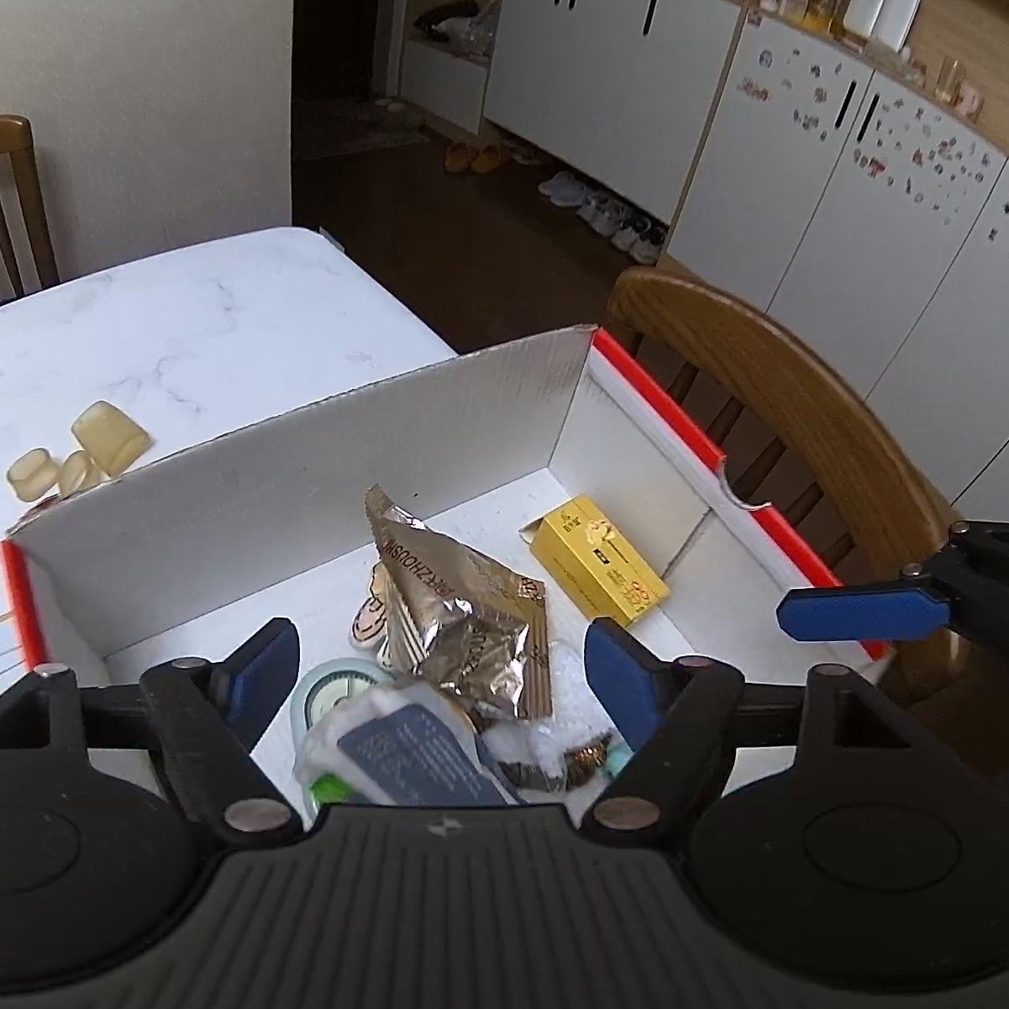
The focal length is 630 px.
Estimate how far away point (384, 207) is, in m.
2.084
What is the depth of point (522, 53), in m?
1.968
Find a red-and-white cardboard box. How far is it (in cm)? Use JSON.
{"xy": [166, 562], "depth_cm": 25.1}
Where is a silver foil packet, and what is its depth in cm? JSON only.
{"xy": [465, 622], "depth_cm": 23.5}
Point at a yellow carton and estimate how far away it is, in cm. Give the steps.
Pixel: (582, 550)
Opposite edges: (550, 511), (639, 616)
Apparent span = sqrt((639 - 550)**2 + (616 - 511)**2) = 138 px
Physical span ~ 7.0 cm
Distance = focal length * physical span / apparent span = 630 * 7.0 / 138 = 32.0 cm
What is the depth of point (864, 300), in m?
1.390
